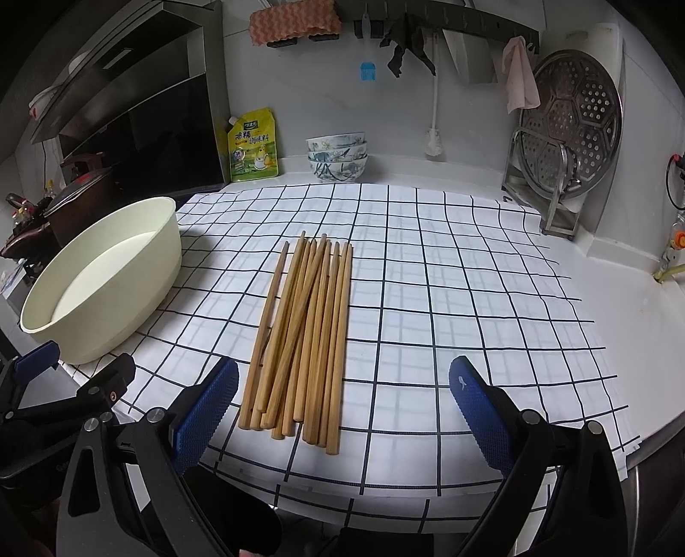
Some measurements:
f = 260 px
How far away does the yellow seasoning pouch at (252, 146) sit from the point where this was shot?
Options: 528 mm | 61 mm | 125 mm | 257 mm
528 mm
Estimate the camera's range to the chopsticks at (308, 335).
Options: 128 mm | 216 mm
216 mm
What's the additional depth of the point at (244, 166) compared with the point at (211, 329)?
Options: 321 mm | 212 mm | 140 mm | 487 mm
321 mm
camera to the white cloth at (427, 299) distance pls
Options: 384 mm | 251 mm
251 mm
